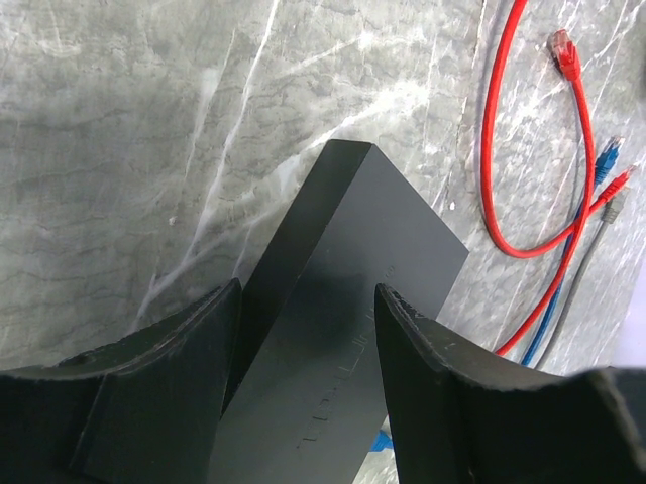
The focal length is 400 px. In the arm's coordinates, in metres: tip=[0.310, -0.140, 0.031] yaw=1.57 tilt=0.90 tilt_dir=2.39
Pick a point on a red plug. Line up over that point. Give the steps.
Red plug: pixel (563, 49)
Spot straight below the gripper: (305, 291)
Offset right in the image ~ 0.227 m
Offset up in the image ~ 0.116 m
Image right, in the arm's axes = (cos(yaw), sin(yaw)) = (cos(1.57), sin(1.57)) = (0.001, 1.000)
Image up, in the arm's axes = (-sin(yaw), cos(yaw)) = (-1.000, 0.001)
Move = offset right * image right + offset up * image up = 0.227 * (0.001, 1.000) + 0.116 * (-1.000, 0.001) = (-0.116, 0.227) m
Target = tip + move = (0.310, -0.140) + (-0.116, 0.227) = (0.194, 0.087) m
Length of the move = sqrt((-0.116)**2 + 0.227**2) = 0.255 m
Already lined up (within 0.02 m)? 0.255 >= 0.02, so no
